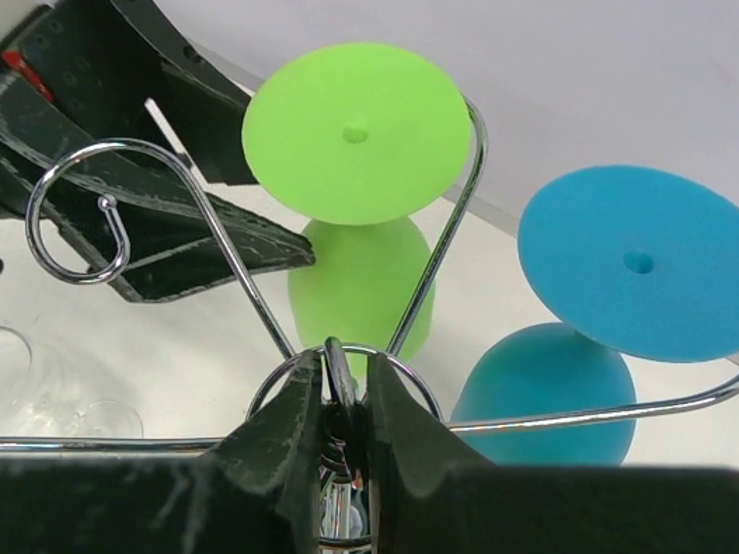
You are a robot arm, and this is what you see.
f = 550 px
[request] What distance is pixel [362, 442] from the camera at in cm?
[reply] Approximately 12.2 centimetres
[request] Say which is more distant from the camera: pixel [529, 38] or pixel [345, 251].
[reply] Pixel [529, 38]
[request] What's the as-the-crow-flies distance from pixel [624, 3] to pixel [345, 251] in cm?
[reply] Approximately 29.6 centimetres
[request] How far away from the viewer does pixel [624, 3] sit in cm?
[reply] Approximately 38.5 centimetres
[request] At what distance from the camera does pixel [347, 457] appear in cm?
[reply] Approximately 12.4 centimetres
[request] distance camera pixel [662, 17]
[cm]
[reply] Approximately 37.9 centimetres
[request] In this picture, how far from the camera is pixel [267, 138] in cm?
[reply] Approximately 18.7 centimetres
